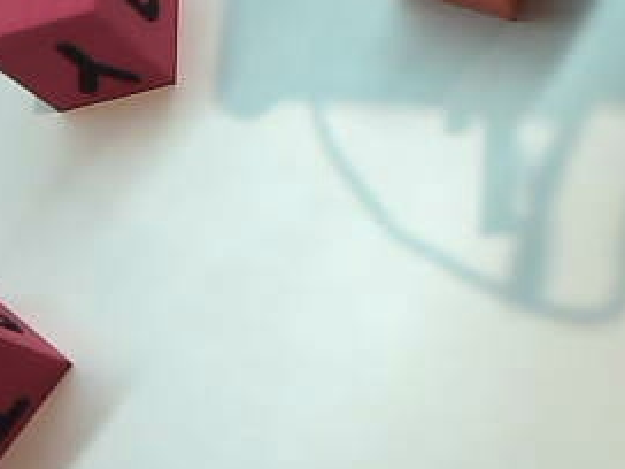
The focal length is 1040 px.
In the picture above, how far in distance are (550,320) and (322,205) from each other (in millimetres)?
90

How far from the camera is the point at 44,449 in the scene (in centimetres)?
36.4

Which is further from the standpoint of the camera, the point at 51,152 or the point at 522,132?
the point at 51,152

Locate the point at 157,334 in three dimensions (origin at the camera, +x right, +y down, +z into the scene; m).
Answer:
(-0.051, 0.033, 0.361)

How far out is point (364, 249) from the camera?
0.339m

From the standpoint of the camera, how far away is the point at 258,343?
344 mm

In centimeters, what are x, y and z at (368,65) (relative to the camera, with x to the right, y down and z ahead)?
(1.9, -5.9, 36.6)

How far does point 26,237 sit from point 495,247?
7.00 inches

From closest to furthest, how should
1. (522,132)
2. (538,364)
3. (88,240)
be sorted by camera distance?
(538,364), (522,132), (88,240)

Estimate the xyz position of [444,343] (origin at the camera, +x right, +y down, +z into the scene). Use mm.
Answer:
(40, 33, 316)

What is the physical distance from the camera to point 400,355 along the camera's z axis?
0.321 meters

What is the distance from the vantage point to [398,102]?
1.163ft

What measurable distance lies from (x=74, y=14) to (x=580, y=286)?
0.620 feet

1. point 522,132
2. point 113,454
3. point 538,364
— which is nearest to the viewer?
point 538,364

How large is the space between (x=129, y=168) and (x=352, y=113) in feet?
0.285

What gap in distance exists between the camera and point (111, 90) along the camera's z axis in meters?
0.403

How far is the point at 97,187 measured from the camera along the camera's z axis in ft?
1.299

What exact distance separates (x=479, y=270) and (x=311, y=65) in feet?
0.345

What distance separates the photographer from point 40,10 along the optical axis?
36.8 cm

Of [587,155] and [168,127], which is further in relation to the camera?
[168,127]

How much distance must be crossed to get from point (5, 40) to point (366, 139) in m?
0.126

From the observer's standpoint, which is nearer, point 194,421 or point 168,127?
point 194,421

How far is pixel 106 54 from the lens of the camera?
1.249 ft
